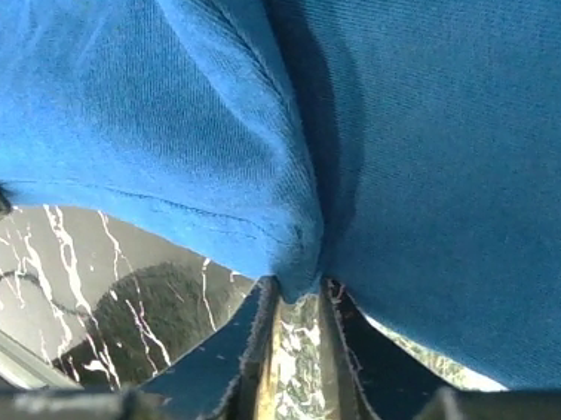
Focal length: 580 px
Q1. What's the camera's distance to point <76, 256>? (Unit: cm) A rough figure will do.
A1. 25

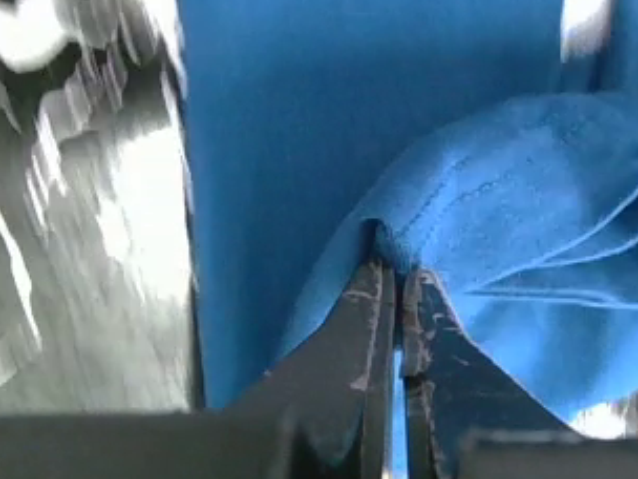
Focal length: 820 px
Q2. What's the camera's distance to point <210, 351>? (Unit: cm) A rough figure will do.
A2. 21

